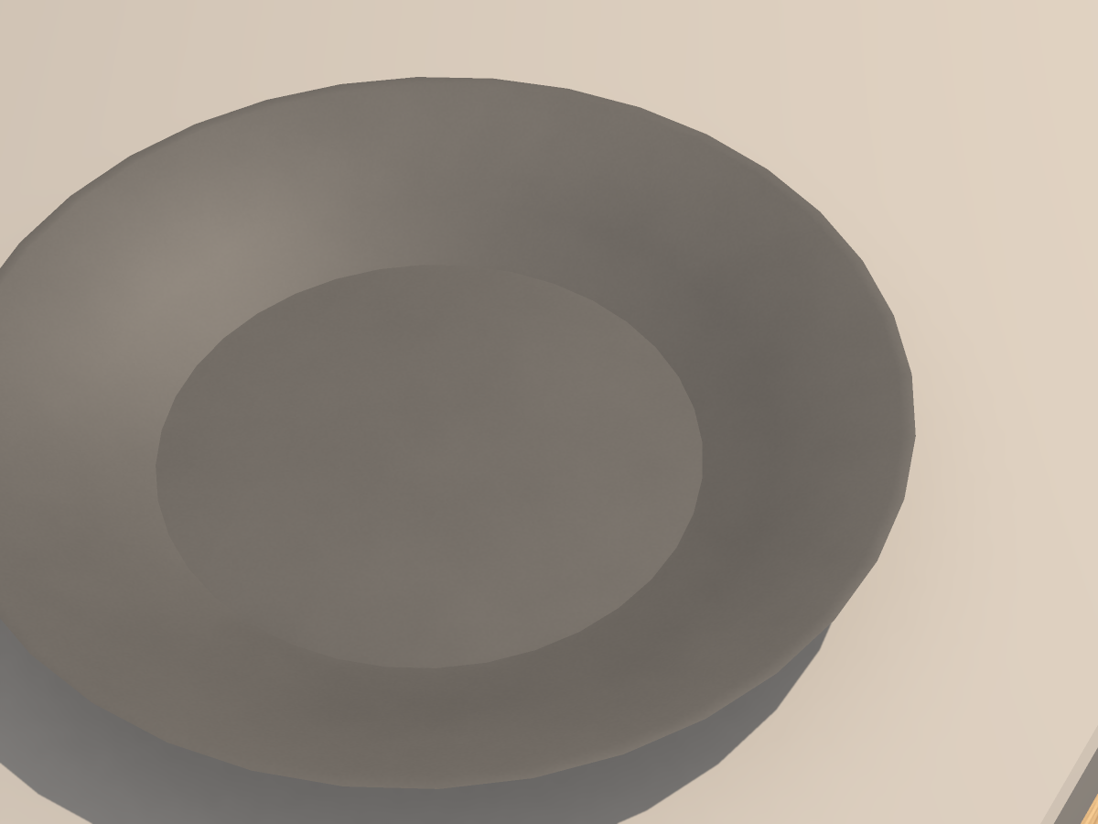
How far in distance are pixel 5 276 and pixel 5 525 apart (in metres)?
0.074

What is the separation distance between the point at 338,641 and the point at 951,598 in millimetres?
136

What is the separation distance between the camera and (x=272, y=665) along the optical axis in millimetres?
650

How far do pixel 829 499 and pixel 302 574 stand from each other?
118mm

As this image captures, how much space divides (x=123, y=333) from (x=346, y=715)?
0.421ft

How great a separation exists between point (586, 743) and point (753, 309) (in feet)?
0.464

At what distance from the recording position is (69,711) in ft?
2.137

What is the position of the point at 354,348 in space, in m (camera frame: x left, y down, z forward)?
(0.046, -0.015, 0.721)

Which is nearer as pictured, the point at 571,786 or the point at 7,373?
the point at 571,786

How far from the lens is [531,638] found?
65.9cm

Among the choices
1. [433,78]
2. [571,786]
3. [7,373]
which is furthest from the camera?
[433,78]

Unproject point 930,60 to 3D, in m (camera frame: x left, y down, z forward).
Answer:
(-0.100, -0.092, 0.798)

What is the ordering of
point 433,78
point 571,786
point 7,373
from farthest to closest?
point 433,78 → point 7,373 → point 571,786

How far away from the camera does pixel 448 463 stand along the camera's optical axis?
0.695 metres

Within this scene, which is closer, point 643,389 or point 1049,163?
point 643,389

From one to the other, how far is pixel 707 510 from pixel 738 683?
2.64 inches

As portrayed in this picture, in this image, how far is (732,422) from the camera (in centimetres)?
69.9

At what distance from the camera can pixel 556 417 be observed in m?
0.705

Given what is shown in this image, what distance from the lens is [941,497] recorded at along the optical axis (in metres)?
0.692

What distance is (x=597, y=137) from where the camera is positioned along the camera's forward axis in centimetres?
74.7

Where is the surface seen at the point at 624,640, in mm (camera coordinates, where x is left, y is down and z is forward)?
(-16, 49, 654)

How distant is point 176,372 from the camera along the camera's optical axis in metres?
0.714
